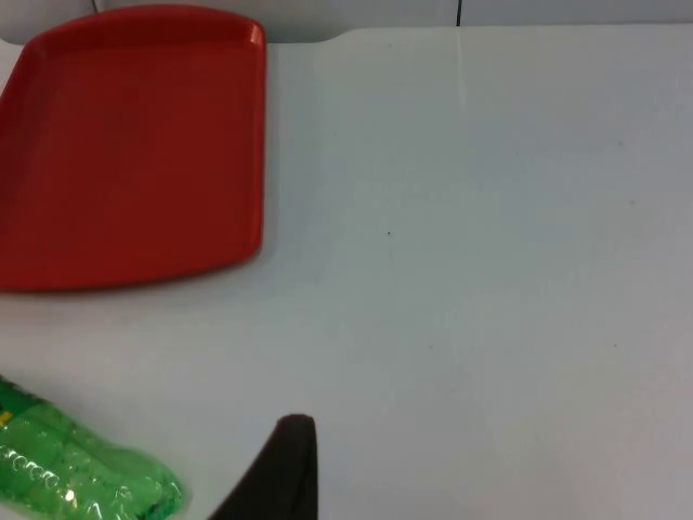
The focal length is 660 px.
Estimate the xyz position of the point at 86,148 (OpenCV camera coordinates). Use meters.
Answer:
(-0.237, -0.119, 0.608)

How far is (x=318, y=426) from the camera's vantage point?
1.386 ft

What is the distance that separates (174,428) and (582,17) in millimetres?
599

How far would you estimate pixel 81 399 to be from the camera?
443 mm

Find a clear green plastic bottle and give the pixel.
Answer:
(81, 477)

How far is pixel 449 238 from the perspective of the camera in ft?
1.712

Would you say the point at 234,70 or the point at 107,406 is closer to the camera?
the point at 107,406

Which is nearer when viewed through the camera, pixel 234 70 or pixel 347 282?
pixel 347 282

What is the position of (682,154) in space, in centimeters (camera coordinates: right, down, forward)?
(29.1, -10.8, 57.5)

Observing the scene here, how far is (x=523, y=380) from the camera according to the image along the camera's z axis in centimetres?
43.8

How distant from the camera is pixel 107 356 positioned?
463 millimetres

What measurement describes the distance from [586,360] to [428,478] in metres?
0.138

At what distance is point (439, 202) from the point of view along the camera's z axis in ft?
1.801

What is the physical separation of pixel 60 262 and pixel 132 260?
0.057 meters

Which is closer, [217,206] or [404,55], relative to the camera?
[217,206]

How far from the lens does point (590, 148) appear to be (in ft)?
1.917

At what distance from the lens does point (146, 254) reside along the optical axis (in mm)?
521

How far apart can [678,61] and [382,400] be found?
0.487 m
